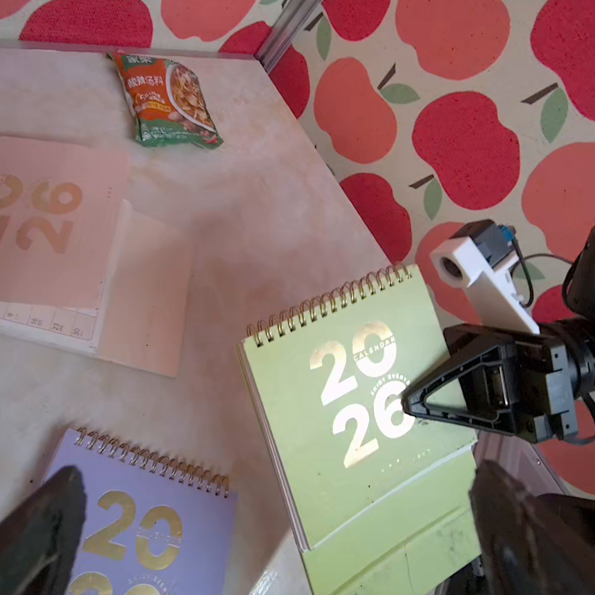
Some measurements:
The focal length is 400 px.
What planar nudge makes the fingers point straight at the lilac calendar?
Left: 8.7 centimeters / down: 22.7 centimeters
